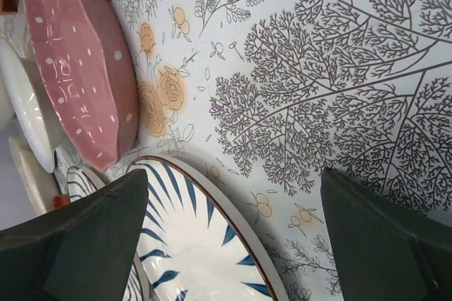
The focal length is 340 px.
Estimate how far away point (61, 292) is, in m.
0.077
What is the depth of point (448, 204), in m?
0.117
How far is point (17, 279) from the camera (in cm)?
6.2
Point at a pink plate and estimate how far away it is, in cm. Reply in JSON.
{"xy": [81, 50], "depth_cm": 30.0}
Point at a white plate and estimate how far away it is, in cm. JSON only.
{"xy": [24, 100], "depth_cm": 49.0}
